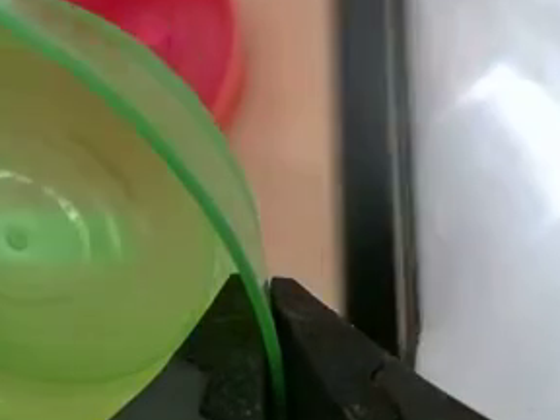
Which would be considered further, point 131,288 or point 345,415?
point 131,288

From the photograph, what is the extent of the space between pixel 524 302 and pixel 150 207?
0.20 m

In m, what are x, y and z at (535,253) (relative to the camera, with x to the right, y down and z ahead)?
(0.107, 0.018, 0.280)

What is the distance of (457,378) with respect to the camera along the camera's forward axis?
284 mm

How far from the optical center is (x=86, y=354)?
5.39 inches

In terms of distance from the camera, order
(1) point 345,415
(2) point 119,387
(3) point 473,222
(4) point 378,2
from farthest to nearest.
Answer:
1. (3) point 473,222
2. (2) point 119,387
3. (4) point 378,2
4. (1) point 345,415

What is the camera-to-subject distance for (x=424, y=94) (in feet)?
0.97

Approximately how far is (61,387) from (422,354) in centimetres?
18.9

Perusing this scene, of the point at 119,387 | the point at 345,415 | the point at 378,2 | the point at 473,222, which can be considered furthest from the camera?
the point at 473,222

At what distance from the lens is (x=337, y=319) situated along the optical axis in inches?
3.44

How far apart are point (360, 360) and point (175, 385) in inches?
0.86

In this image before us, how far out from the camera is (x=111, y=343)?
0.446ft

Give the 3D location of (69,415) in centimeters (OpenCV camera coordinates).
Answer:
(-4.7, 4.5, 13.4)

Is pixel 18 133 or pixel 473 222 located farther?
pixel 473 222

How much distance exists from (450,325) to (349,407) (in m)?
0.23

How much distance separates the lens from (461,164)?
28.9cm

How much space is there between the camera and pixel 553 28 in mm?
283

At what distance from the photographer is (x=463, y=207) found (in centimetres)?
28.8

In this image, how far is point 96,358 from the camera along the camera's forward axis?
0.449 feet

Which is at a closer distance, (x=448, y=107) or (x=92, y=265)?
(x=92, y=265)

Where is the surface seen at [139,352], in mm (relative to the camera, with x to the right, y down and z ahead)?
(-31, 31, 135)

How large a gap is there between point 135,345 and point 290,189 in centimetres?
13.2

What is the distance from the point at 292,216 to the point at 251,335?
175 millimetres
